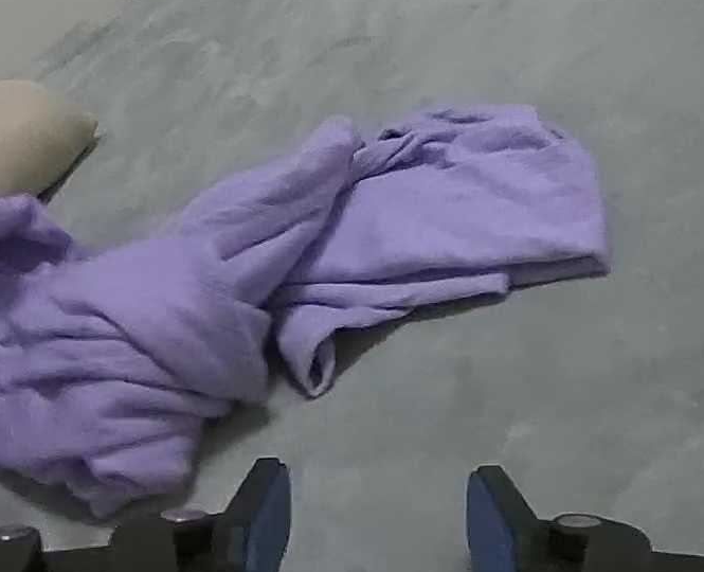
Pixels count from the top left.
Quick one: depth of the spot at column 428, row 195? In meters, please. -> 0.266
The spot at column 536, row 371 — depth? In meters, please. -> 0.203
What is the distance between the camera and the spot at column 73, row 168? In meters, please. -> 0.412
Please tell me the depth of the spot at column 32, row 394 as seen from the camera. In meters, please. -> 0.207
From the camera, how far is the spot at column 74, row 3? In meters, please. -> 1.363
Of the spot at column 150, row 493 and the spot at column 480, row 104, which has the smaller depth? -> spot at column 150, row 493
